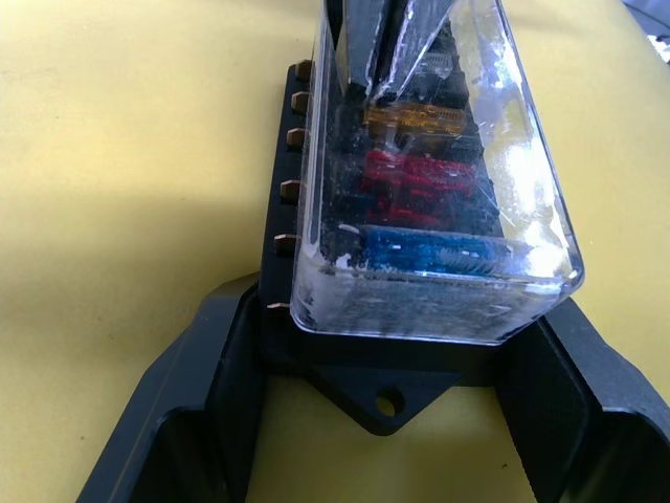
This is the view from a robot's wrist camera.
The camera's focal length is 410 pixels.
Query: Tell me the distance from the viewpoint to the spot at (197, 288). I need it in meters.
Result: 0.094 meters
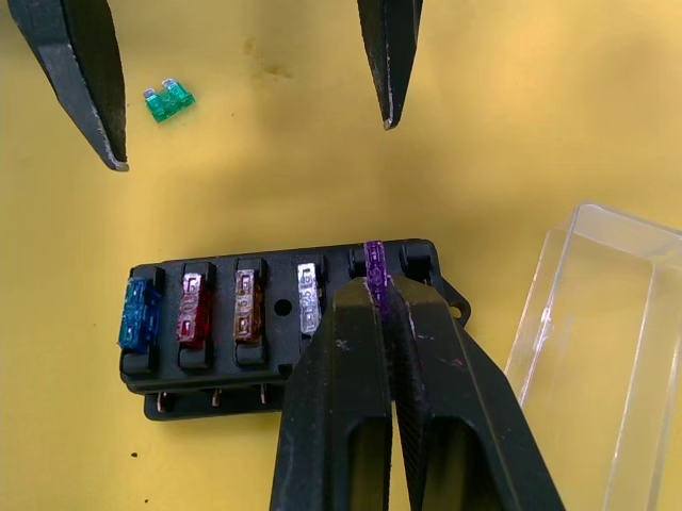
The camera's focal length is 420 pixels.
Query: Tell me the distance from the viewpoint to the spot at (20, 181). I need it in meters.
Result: 0.153 meters
